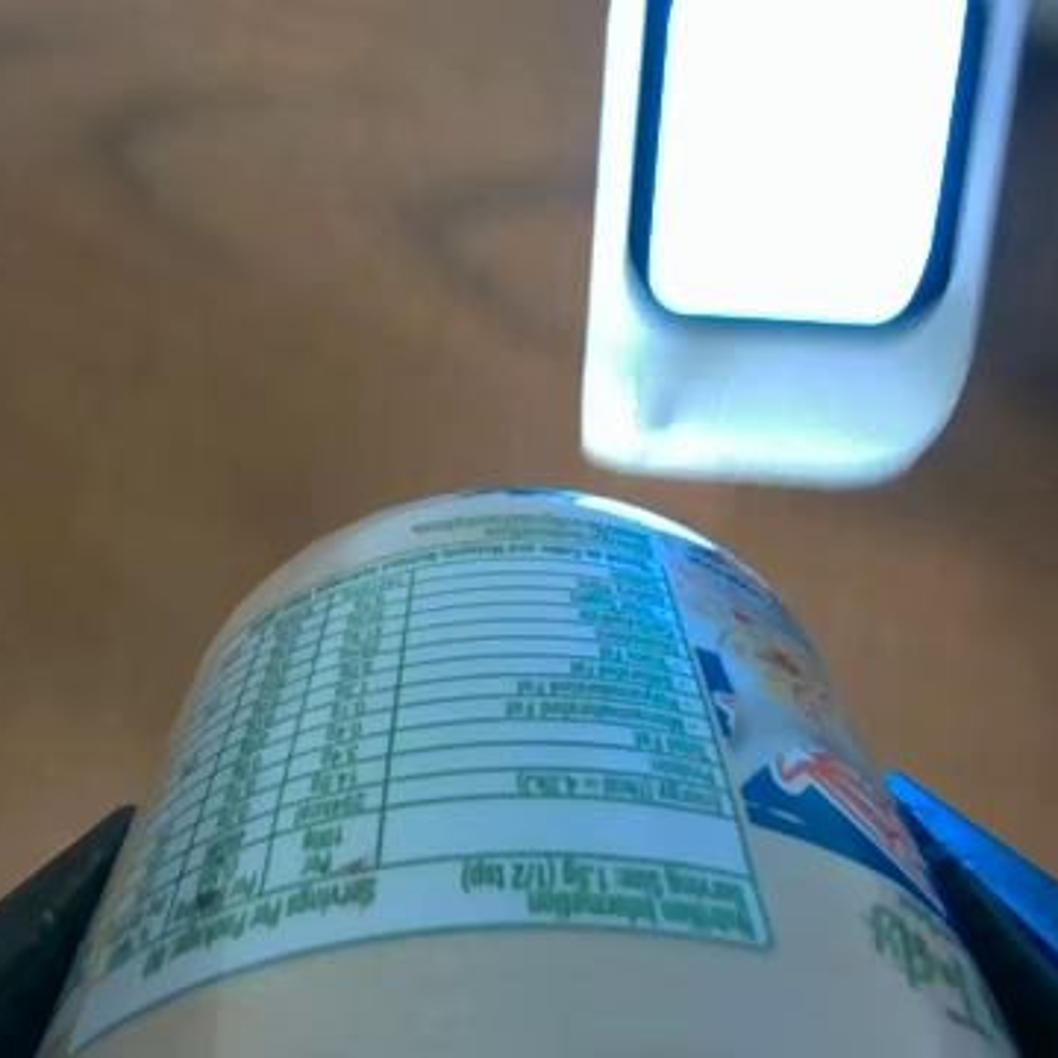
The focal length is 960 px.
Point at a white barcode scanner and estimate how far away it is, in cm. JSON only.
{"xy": [803, 133], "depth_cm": 21.4}
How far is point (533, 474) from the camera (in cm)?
28.9
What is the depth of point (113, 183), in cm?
31.6
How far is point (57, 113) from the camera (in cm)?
32.2
